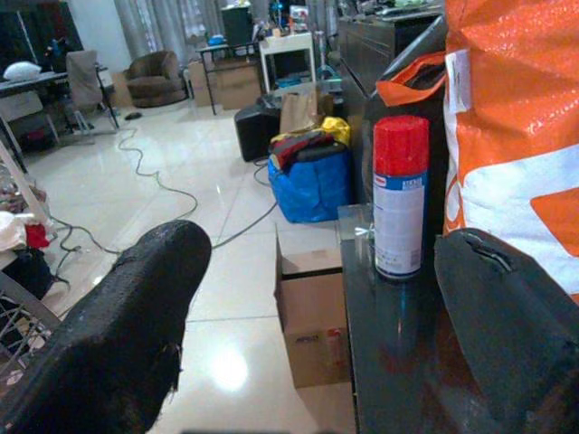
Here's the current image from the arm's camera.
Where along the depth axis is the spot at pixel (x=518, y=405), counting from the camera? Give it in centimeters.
6.5 centimetres.
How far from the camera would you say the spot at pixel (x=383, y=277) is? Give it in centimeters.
48.5 centimetres.
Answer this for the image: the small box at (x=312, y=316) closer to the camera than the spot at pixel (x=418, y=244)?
No.
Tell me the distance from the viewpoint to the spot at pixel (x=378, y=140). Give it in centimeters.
40.7 centimetres.
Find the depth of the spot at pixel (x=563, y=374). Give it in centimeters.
5.9 centimetres.
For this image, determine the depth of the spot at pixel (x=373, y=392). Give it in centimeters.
35.5 centimetres.
